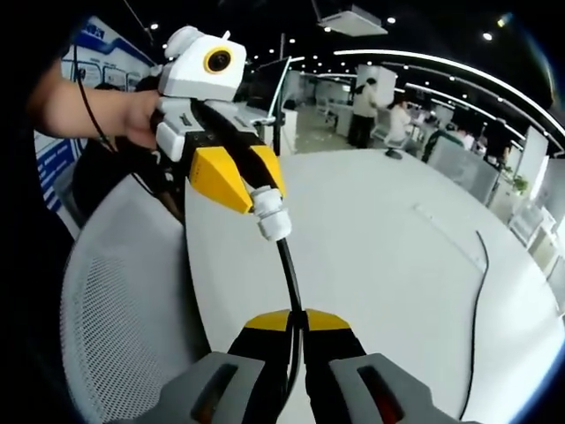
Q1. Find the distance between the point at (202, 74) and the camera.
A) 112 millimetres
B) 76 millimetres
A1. A

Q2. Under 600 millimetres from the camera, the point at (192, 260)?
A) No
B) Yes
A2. B

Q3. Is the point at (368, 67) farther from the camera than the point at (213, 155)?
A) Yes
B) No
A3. A

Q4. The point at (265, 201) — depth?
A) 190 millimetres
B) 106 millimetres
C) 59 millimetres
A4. B

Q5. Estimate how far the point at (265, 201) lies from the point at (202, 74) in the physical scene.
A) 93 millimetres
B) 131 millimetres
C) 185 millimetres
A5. B

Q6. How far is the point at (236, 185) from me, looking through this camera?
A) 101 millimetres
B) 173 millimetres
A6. A

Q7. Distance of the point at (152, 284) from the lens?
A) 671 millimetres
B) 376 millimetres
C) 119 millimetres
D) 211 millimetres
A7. D

